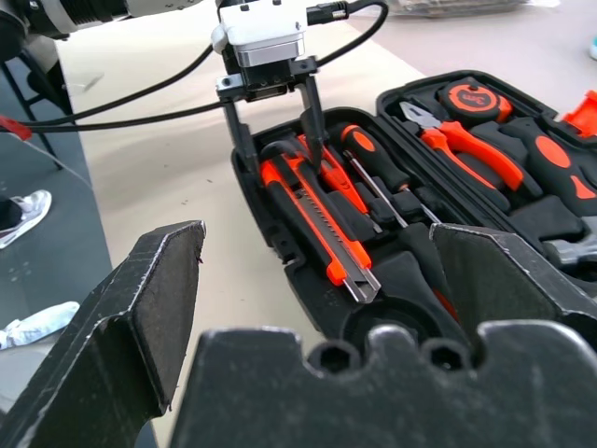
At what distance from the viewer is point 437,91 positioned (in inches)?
15.07

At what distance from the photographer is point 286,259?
0.249 m

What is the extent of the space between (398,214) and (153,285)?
23.8 cm

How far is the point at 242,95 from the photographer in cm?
26.8

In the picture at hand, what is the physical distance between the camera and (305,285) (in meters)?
0.238

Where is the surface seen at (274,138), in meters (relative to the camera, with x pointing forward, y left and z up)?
(0.336, 0.020, 0.074)

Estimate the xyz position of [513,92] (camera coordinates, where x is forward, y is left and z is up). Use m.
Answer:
(0.363, -0.211, 0.125)

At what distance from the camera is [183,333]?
81 millimetres

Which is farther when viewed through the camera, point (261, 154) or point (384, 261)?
point (261, 154)

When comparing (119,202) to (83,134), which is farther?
(83,134)

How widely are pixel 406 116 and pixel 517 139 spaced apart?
96mm

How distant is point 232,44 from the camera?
22.6cm

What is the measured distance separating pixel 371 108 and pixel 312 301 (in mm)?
252

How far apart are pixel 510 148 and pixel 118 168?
35.1 cm

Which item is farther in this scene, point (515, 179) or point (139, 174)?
point (139, 174)

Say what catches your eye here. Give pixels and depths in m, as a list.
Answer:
- orange-and-black utility knife [316,217]: 0.265 m

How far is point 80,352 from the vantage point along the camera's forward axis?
0.053m

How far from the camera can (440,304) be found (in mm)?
227
